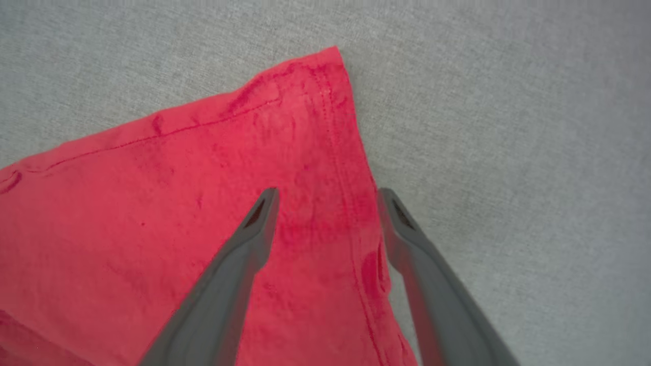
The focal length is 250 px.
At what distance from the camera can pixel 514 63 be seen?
0.502 ft

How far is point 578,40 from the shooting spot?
0.510 ft

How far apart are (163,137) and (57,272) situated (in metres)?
0.109

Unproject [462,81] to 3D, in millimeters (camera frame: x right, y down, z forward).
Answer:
(86, -61, 151)

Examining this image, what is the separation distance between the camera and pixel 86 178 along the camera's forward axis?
142 millimetres

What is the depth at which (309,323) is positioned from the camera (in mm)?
160

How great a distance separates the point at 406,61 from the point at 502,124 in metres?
0.075

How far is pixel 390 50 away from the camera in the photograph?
145mm

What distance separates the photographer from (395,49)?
0.478 feet

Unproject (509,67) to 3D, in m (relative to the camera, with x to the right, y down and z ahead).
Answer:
(0.117, -0.071, 0.153)

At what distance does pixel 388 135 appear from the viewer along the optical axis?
15.2cm

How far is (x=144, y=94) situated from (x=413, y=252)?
0.535 feet

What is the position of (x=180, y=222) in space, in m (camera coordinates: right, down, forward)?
(-0.086, 0.026, 0.148)

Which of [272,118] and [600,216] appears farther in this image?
[600,216]

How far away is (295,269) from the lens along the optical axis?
0.155 meters

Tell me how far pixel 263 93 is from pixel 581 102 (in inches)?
8.26

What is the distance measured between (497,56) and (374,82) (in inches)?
3.21

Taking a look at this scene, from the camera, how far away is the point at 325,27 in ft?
0.463

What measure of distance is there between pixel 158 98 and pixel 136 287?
0.117 meters

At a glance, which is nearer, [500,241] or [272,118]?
[272,118]
